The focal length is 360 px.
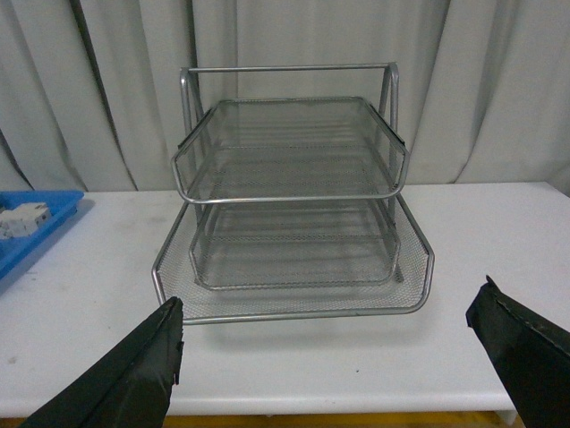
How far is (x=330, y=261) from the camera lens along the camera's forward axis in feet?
1.759

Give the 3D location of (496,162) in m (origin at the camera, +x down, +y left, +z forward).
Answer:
(-0.101, -0.414, 0.693)

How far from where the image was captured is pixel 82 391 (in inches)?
2.58

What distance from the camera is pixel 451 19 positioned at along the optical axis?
22.45 inches

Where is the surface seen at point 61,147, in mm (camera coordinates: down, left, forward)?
(-133, 445, 705)

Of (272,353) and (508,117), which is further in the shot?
(508,117)

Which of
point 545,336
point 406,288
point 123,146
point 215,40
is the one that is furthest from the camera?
point 123,146

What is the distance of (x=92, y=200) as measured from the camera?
0.739 meters

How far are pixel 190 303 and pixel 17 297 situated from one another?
327 millimetres

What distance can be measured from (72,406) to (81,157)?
76.2 centimetres

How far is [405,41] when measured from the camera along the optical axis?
0.591 m

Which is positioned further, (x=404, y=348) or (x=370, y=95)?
(x=370, y=95)

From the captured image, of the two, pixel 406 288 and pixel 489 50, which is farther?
pixel 489 50

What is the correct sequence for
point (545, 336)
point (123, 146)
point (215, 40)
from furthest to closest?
point (123, 146), point (215, 40), point (545, 336)

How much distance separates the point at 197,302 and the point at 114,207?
1.510ft

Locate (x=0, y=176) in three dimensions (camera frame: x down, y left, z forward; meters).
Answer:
(-0.078, 0.597, 0.743)

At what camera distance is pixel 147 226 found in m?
0.640

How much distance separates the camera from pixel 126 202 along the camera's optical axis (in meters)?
0.725

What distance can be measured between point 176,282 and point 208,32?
1.403 ft

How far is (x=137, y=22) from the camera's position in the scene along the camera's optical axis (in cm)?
57.4

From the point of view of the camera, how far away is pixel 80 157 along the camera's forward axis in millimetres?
712

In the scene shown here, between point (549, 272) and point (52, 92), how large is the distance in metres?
0.857

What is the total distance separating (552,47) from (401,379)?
569 mm
